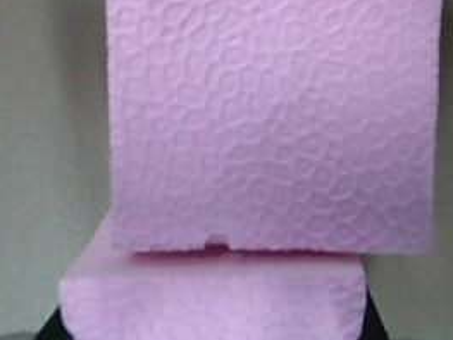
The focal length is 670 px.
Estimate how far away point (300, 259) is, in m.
0.128
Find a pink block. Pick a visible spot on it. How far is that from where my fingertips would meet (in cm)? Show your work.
Where the fingertips would meet: at (223, 324), depth: about 16.4 cm
Pink block: at (273, 54), depth: about 11.8 cm
Ahead = object depth - fingertip depth = 11.8 - 16.4 = -4.6 cm
Right of the fingertips: about 1.2 cm
Down from the fingertips: about -6.5 cm
Distance = sqrt(ahead^2 + right^2 + down^2) = sqrt((-4.6)^2 + 1.2^2 + (-6.5)^2) = 8.1 cm
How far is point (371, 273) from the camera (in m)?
0.188
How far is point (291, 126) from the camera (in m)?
0.120
